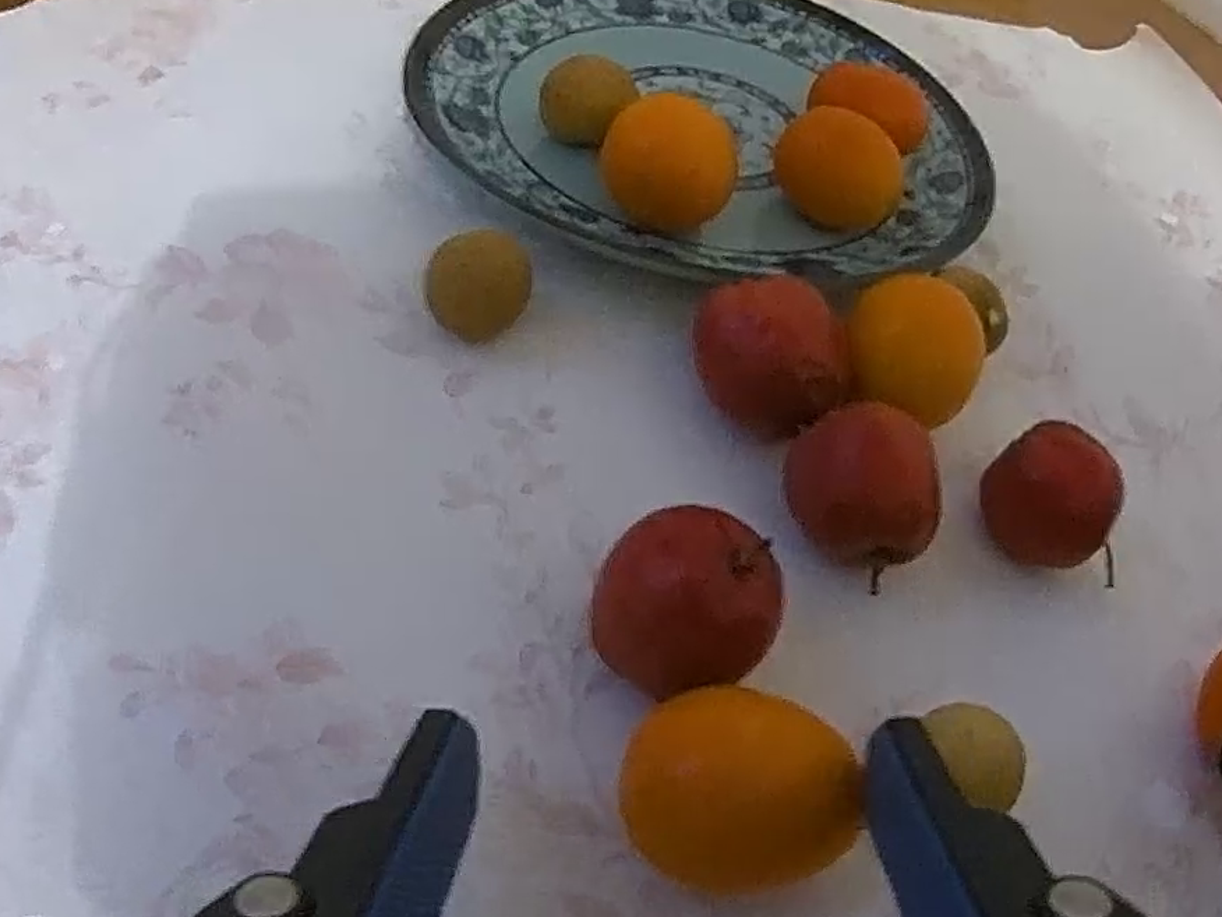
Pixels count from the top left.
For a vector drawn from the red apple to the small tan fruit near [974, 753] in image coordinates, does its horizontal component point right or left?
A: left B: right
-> B
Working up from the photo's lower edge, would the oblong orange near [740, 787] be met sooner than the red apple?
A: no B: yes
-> B
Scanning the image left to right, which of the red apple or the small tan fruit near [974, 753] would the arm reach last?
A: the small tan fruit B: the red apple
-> A
